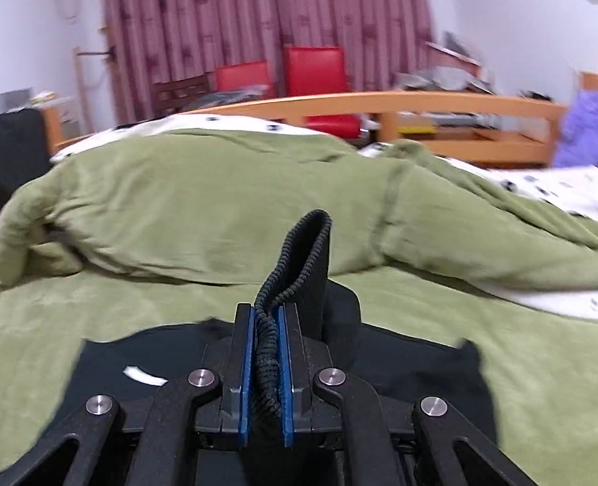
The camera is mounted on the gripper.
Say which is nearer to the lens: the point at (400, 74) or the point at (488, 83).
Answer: the point at (488, 83)
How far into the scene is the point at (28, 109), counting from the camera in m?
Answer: 0.74 m
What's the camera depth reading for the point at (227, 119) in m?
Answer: 0.78 m
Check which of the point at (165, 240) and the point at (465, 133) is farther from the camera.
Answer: the point at (465, 133)
